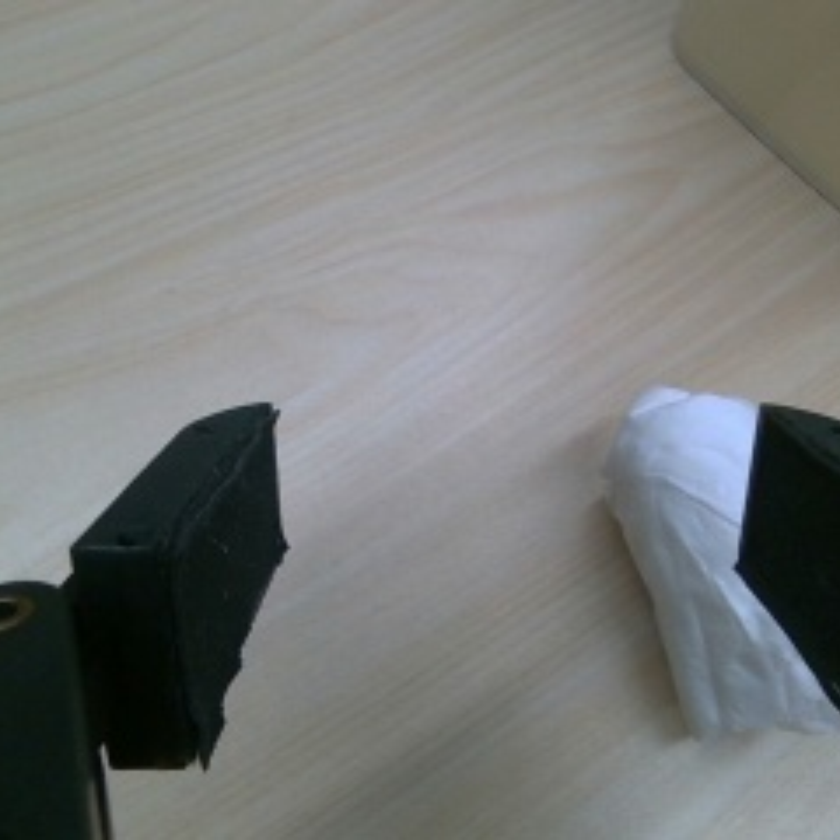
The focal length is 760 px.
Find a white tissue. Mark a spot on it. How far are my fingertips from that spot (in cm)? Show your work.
Where the fingertips would meet: at (516, 470), depth ≈ 11.4 cm
White tissue: at (684, 439), depth ≈ 14.4 cm
Ahead = object depth − fingertip depth = 14.4 − 11.4 = 3.0 cm
Right of the fingertips ≈ 3.4 cm
Down from the fingertips ≈ -0.4 cm
Total distance = √(ahead² + right² + down²) = √(3.0² + 3.4² + (-0.4)²) = 4.6 cm
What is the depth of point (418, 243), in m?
0.210
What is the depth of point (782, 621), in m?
0.094
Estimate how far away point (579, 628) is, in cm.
16.2
